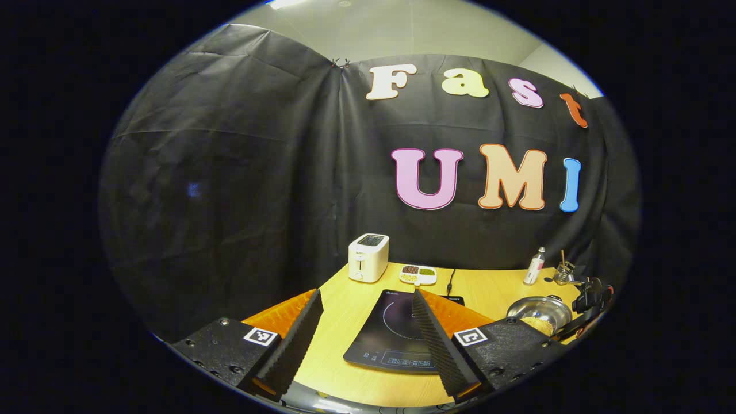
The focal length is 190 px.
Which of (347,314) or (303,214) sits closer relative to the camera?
(347,314)

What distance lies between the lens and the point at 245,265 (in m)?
0.521

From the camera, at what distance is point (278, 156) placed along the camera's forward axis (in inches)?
24.20

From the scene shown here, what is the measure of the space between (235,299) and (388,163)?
923 mm

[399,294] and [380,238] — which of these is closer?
[399,294]

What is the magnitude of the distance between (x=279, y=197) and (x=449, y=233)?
28.97 inches

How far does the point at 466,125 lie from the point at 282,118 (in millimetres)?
781

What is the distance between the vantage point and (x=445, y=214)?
753 mm

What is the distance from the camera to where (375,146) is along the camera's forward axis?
2.807ft

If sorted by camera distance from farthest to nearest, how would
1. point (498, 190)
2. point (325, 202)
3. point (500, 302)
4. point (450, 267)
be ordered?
point (325, 202) > point (450, 267) > point (498, 190) > point (500, 302)

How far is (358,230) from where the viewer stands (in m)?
0.939

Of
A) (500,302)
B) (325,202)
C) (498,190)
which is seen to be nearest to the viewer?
(500,302)

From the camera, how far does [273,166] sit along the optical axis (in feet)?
1.988

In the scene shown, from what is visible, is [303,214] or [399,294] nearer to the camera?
[399,294]

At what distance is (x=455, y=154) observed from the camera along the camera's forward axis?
69.8 cm

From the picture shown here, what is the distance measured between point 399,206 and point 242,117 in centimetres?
76.2

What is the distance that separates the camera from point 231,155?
0.428m

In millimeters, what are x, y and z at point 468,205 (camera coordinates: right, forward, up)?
(429, 705, 22)

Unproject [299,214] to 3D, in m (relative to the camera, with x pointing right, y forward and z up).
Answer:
(-0.314, 0.804, -0.024)

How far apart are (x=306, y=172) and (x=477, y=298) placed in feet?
3.087

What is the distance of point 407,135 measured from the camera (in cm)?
78.0

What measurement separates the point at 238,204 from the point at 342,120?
74.8 centimetres

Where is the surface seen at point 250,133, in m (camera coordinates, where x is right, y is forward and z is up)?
(-0.392, 0.472, 0.291)
